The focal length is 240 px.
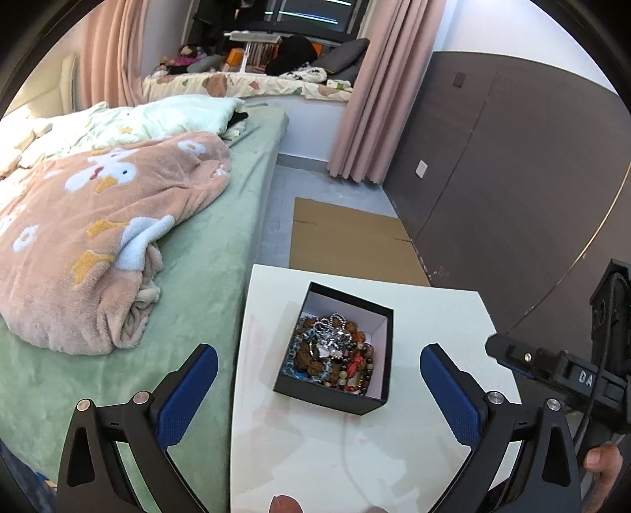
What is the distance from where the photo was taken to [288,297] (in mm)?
322

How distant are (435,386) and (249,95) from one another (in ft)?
5.62

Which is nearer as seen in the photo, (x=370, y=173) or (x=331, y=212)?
(x=331, y=212)

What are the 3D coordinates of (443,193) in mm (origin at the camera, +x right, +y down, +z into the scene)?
(620, -396, 1033)

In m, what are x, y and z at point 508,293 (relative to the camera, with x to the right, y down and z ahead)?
(0.648, 0.063, 0.638)

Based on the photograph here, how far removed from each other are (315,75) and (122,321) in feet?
5.96

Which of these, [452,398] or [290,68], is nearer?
[452,398]

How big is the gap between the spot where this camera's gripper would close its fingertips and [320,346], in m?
0.13

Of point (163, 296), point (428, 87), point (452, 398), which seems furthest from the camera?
point (428, 87)

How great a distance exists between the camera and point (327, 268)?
1.02 metres

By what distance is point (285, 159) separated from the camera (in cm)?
158.8

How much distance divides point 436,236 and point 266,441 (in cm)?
114.9

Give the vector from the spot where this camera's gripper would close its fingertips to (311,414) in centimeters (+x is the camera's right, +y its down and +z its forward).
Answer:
(-0.6, 11.1, 9.4)

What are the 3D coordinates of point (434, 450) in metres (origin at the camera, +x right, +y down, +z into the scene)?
(0.139, 0.210, 0.209)

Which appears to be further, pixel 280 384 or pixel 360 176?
pixel 360 176

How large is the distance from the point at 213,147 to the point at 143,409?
2.044 feet

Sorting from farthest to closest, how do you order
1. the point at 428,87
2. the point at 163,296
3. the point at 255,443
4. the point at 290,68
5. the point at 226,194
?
the point at 290,68
the point at 428,87
the point at 226,194
the point at 163,296
the point at 255,443

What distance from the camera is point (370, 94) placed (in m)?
1.14

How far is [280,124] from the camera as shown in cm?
96.9

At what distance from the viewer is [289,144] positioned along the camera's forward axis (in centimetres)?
151.5

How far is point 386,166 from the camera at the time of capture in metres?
1.54

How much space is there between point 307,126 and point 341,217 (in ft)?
2.37

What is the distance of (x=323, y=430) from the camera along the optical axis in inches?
8.42

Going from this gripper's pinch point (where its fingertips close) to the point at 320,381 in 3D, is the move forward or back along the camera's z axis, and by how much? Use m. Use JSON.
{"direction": "forward", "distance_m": 0.087}

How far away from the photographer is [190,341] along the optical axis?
245 millimetres

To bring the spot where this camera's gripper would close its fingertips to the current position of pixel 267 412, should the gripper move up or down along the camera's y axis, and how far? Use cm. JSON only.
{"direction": "down", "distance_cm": 10.4}

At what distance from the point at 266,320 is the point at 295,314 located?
0.124 feet
